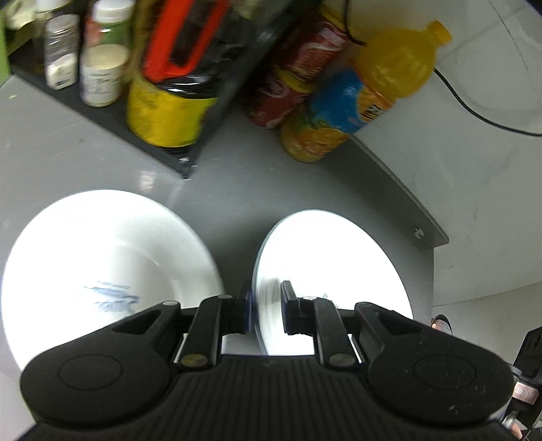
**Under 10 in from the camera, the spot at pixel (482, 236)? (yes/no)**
no

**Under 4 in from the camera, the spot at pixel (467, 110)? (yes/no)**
no

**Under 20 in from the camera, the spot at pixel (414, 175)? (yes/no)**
yes

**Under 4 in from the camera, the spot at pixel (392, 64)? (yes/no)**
no

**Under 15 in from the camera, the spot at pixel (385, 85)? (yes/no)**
yes

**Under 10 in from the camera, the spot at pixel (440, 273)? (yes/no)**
no

